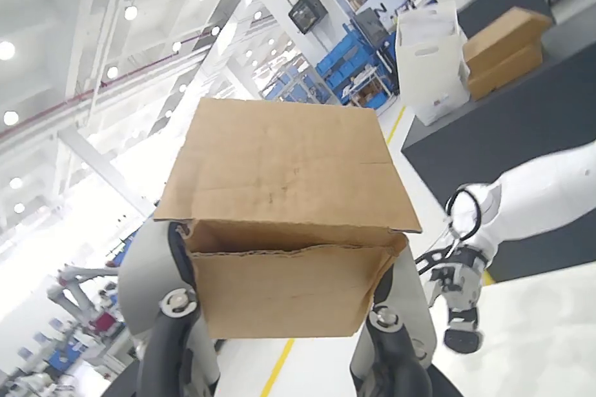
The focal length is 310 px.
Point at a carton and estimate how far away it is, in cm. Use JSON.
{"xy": [281, 206], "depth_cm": 9.5}
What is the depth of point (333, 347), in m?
2.04
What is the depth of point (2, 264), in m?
6.71
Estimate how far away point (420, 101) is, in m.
1.13
